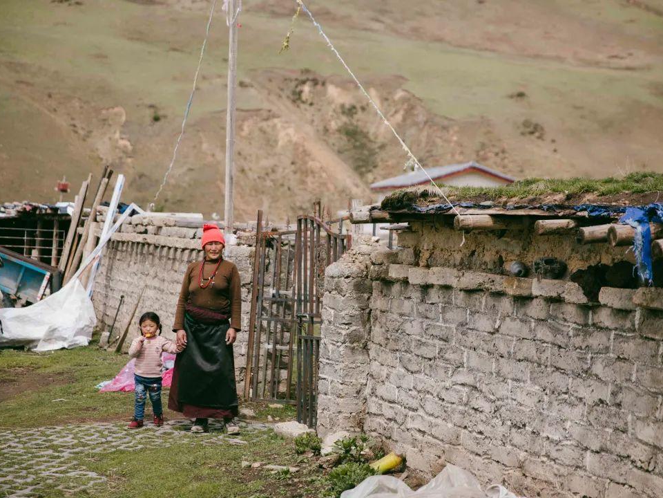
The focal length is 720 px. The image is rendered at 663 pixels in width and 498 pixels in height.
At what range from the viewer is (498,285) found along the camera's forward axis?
17.0 ft

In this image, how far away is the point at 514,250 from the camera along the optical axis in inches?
204

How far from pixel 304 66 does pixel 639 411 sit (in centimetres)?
5033

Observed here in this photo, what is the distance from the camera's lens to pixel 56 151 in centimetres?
3942

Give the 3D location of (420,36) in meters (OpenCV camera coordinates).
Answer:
(8.56, -20.47, 69.29)

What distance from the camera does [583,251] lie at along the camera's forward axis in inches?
182

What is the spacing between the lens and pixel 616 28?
73.1 metres

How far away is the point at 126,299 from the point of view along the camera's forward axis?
13.7 metres

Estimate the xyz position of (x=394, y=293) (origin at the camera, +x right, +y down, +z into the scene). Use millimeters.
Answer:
(562, 400, 6455)

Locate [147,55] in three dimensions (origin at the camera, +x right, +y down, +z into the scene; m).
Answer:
(-13.25, -13.90, 51.82)

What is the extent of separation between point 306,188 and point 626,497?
38055 millimetres

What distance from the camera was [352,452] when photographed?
6355 mm

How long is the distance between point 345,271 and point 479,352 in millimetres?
1808

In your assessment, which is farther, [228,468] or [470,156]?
[470,156]

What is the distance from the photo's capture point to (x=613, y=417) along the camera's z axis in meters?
4.27

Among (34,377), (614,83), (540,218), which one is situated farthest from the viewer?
(614,83)

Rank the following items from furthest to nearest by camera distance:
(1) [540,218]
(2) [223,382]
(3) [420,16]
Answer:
1. (3) [420,16]
2. (2) [223,382]
3. (1) [540,218]

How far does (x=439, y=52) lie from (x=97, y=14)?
29042mm

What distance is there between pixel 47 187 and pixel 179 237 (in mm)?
27927

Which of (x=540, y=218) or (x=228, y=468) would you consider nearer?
(x=540, y=218)

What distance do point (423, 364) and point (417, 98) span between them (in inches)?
1801

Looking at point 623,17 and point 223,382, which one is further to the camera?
point 623,17

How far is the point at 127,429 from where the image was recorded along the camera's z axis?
7553mm
